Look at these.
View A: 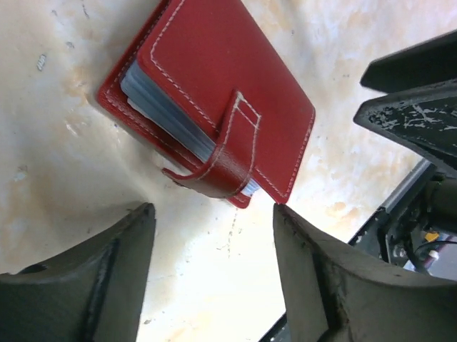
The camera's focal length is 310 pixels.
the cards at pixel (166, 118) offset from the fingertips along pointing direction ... 2.0 cm
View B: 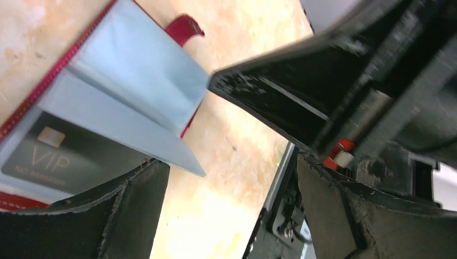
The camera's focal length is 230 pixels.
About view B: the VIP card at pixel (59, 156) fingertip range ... 10.4 cm
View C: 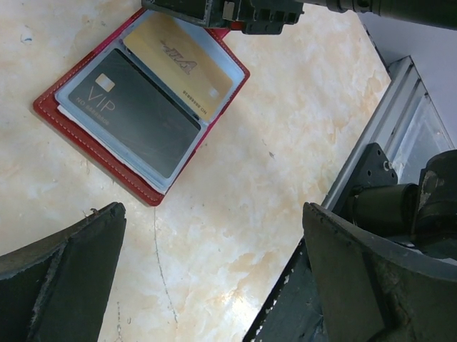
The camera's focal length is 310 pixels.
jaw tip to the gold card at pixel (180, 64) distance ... 14.1 cm
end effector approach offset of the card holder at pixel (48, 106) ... 7.2 cm
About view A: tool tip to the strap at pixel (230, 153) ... 3.8 cm
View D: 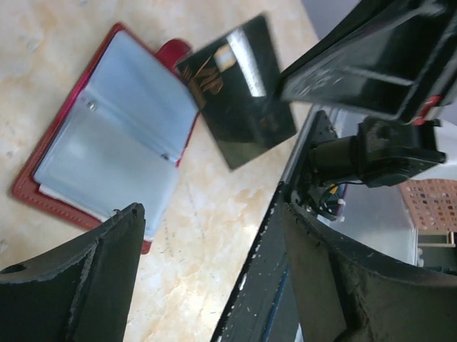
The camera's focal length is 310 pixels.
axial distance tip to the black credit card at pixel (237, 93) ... 6.4 cm
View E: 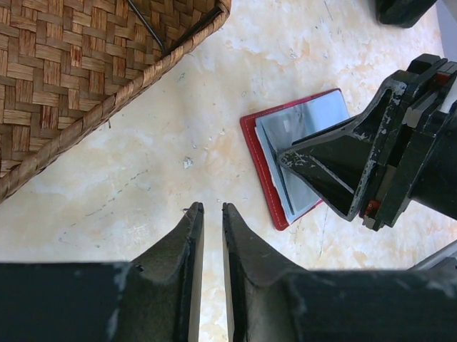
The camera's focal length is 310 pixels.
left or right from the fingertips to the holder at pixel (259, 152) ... Right
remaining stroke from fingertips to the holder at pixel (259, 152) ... 10.0 cm
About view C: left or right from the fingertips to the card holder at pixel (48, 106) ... Left
